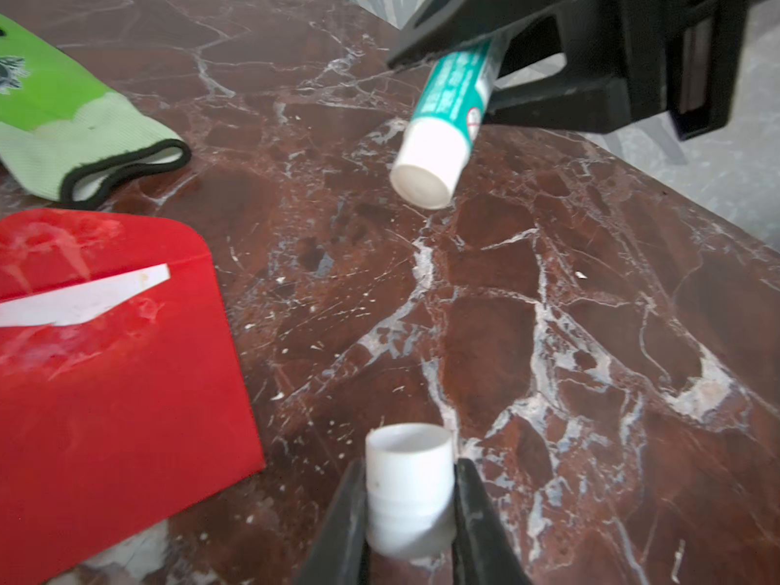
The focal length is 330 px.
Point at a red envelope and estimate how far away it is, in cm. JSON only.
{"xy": [89, 364], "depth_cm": 13.5}
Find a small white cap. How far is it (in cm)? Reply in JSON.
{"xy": [409, 481], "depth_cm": 6.7}
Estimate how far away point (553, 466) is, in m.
0.154
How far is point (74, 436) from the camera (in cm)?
12.1
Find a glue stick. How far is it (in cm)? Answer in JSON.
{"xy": [445, 96], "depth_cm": 10.5}
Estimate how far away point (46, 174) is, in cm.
17.4
